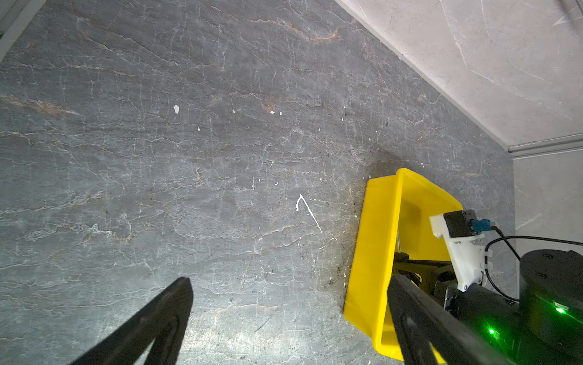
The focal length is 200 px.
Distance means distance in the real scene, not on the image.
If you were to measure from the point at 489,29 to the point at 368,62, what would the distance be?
0.250 metres

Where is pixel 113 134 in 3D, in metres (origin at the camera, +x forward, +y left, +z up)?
(0.224, 0.195, 0.044)

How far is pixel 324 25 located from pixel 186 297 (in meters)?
0.433

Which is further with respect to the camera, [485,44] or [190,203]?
[485,44]

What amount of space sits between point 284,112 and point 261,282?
0.758 feet

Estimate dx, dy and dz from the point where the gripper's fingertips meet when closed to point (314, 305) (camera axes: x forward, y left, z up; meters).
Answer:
(0.207, -0.035, -0.127)

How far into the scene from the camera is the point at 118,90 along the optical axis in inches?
9.05

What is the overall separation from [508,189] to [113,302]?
0.963 metres

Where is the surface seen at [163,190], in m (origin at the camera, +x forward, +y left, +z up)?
(0.238, 0.148, -0.015)

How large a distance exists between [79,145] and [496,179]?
3.006 ft

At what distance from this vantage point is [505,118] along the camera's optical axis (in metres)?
0.609

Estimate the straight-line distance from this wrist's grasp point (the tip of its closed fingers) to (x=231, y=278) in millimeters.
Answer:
192

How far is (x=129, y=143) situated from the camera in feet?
0.751

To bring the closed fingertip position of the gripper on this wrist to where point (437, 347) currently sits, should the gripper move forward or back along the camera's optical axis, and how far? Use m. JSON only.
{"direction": "back", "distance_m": 0.029}

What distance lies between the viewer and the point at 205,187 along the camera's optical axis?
0.843ft

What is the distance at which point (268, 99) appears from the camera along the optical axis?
307 millimetres

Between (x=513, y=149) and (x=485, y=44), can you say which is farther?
(x=513, y=149)

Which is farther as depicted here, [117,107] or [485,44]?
[485,44]

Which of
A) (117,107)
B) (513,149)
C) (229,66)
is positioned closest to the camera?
(117,107)

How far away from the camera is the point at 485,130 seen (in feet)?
2.012

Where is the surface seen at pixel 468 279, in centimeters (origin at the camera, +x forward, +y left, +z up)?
(25.5, -22.3, -11.9)

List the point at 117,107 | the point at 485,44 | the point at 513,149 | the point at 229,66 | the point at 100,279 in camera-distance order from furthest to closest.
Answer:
the point at 513,149 > the point at 485,44 > the point at 229,66 > the point at 117,107 > the point at 100,279

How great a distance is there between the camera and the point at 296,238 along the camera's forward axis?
0.302 metres

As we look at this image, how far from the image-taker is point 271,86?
312mm

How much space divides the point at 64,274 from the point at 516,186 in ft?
3.486

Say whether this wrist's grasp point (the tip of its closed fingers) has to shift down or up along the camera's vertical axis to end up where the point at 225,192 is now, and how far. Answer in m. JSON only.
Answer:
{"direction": "up", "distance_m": 0.032}

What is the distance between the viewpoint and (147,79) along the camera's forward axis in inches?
9.59
